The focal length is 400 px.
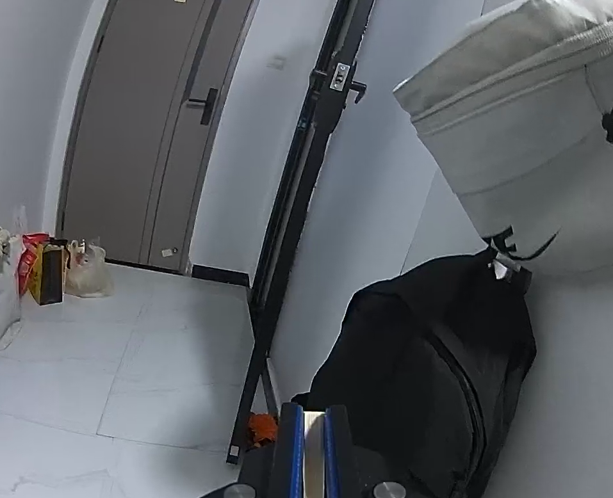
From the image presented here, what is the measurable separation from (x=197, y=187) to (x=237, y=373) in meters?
1.20

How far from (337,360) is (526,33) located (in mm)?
365

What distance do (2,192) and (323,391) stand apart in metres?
1.76

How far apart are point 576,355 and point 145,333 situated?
154.8 cm

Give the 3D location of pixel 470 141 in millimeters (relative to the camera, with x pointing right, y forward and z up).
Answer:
(101, 228, 71)

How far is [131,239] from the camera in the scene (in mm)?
2204

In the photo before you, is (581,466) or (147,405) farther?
(147,405)

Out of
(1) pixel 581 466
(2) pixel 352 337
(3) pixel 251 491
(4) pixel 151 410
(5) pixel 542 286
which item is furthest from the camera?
(4) pixel 151 410

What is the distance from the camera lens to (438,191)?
1.961ft

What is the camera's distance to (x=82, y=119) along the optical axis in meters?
1.95

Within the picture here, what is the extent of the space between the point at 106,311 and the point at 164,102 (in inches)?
47.16

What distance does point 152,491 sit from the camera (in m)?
0.77

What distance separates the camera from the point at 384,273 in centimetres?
72.7

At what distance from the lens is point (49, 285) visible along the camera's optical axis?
4.788 feet

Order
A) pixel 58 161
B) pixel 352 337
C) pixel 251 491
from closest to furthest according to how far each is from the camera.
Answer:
pixel 251 491 < pixel 352 337 < pixel 58 161

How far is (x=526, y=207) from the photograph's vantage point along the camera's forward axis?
23.9cm

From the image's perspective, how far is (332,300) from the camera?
963 millimetres

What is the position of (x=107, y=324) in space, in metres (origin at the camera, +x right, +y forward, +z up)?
(-0.837, 1.484, -0.286)

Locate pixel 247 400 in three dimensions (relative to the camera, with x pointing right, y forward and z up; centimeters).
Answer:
(-14.7, 91.0, -36.8)

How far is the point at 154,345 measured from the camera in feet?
4.72

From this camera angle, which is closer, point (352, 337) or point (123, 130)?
point (352, 337)

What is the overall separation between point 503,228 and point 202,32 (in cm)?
222.6

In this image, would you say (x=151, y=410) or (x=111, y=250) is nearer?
(x=151, y=410)
